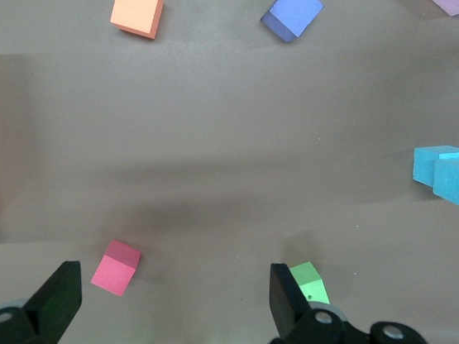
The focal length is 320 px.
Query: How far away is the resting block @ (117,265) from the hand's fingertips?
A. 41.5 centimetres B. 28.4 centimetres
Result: A. 41.5 centimetres
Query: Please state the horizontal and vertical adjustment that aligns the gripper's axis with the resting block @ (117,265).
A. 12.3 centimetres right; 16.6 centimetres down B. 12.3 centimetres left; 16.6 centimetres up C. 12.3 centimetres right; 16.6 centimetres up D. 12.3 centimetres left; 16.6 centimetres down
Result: D. 12.3 centimetres left; 16.6 centimetres down
